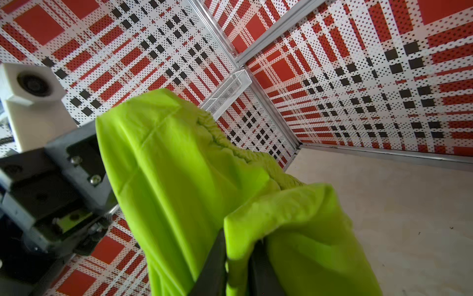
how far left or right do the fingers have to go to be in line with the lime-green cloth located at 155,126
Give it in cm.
5.8 centimeters left
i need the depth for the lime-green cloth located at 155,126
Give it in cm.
around 11.7 centimeters
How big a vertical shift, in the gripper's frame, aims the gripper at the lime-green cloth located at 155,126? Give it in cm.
4.5 centimeters up
